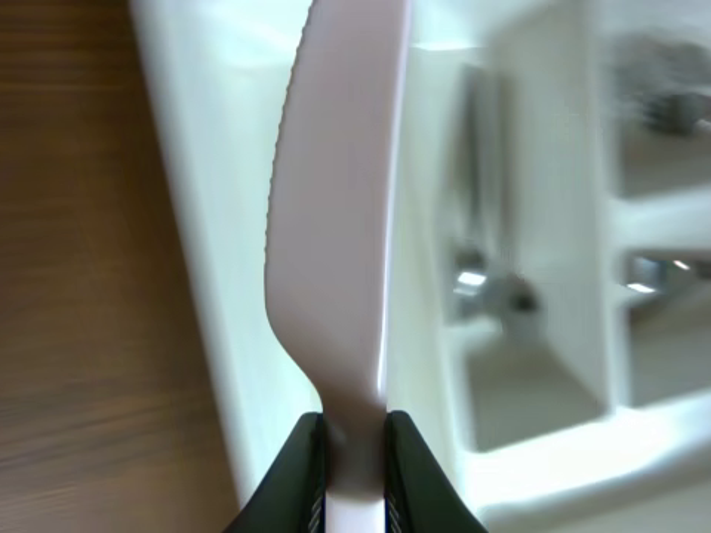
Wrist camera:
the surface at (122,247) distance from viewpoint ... 21.8 centimetres
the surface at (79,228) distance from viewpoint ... 21.4 centimetres
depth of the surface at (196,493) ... 23.9 centimetres
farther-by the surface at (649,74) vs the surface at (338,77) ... 17.2 centimetres
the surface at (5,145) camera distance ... 20.3 centimetres
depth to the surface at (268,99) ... 22.1 centimetres
